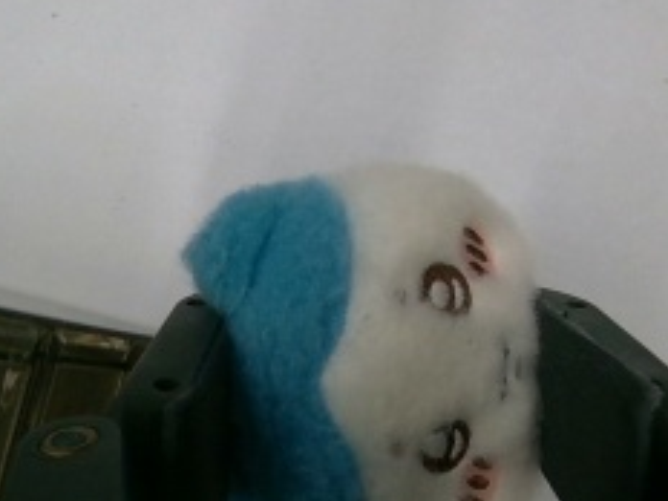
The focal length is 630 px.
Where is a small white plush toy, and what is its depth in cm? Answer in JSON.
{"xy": [378, 381], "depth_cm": 7.2}
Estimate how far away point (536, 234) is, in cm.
17.4
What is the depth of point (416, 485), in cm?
7.6
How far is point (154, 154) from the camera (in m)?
0.206
